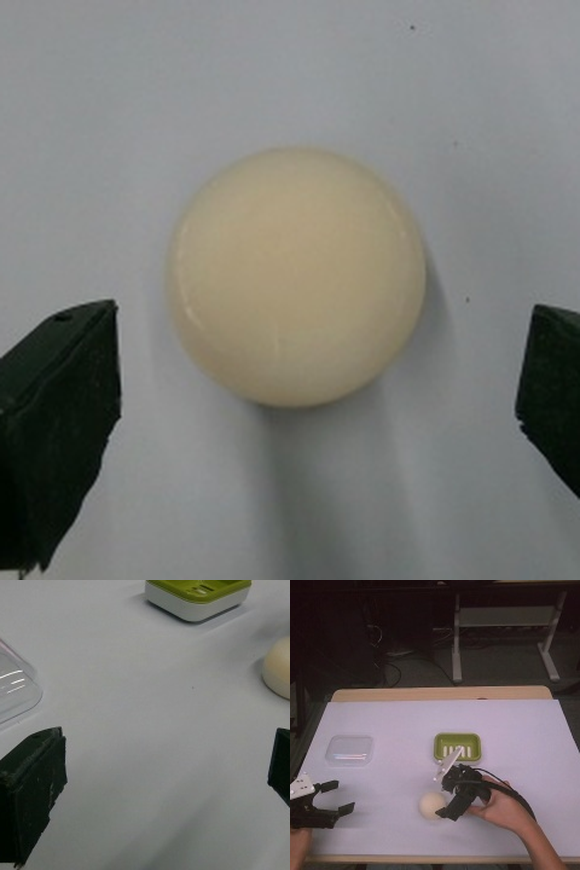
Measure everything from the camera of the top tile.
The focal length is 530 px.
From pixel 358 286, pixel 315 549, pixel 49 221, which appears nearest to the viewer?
pixel 358 286

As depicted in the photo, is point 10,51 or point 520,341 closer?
point 520,341

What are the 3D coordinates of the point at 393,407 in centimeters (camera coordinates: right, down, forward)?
(2.9, 3.3, 15.0)

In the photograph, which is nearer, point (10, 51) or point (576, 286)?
point (576, 286)

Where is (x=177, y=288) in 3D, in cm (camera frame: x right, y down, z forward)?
(-2.7, 0.0, 12.5)

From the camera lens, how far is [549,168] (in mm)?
168

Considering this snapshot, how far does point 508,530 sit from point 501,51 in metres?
0.15

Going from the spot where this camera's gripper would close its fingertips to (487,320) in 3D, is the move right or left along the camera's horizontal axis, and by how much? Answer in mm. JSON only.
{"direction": "right", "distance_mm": 54}

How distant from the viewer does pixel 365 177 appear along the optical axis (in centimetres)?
13.1

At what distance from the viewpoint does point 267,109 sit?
17.6 centimetres

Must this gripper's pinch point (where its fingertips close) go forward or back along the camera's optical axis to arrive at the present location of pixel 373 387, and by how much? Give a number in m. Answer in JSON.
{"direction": "forward", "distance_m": 0.039}

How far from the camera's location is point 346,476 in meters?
0.15

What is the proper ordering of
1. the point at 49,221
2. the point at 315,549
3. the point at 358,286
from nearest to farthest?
the point at 358,286, the point at 315,549, the point at 49,221

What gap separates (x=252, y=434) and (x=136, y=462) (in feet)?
0.11

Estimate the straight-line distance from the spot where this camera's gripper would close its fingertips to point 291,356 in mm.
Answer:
10

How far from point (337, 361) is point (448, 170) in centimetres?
8.4

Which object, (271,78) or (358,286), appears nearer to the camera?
(358,286)

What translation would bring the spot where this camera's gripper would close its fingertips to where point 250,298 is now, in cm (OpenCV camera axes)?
(-1.3, -0.5, 0.8)

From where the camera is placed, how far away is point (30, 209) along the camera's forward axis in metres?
0.17

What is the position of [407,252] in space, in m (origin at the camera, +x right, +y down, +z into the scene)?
(0.027, -0.009, 0.125)

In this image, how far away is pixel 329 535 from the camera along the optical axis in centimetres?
14.2

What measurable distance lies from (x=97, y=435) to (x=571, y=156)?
0.16 metres

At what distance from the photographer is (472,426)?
0.15 metres

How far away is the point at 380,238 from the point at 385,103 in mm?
73

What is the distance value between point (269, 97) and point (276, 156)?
54 millimetres

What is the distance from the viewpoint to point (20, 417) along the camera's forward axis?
2.47 inches

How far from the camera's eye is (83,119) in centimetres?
17.6
